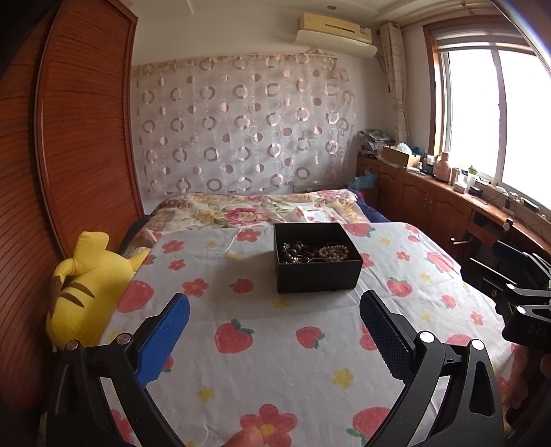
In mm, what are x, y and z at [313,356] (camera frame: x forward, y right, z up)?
(217, 45, -144)

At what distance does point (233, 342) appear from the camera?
234 millimetres

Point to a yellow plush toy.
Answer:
(86, 292)

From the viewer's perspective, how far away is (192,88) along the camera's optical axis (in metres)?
1.579

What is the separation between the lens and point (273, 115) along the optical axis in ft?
6.098

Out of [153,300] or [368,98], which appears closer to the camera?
[153,300]

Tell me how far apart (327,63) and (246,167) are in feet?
4.782

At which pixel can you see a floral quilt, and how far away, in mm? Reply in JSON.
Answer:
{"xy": [255, 209], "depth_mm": 1304}

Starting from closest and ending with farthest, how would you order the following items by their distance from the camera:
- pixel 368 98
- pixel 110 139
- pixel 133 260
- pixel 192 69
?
1. pixel 133 260
2. pixel 110 139
3. pixel 192 69
4. pixel 368 98

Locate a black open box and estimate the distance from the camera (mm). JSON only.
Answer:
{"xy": [318, 271], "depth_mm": 293}

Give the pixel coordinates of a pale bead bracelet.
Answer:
(334, 252)

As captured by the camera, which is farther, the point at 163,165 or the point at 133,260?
the point at 163,165

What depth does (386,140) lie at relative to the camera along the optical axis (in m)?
1.899

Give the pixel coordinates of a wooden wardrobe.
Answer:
[69, 137]

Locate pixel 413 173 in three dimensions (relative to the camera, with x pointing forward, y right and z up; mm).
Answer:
(1413, 1132, 492)

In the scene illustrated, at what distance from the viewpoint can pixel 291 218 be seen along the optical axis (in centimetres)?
115.8

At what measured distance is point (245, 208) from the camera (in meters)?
1.323

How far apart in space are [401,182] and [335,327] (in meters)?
1.760

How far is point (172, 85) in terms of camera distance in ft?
4.968

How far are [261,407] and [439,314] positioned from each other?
294 mm

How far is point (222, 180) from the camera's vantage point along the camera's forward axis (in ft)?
6.859

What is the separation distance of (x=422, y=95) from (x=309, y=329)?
2.353 meters
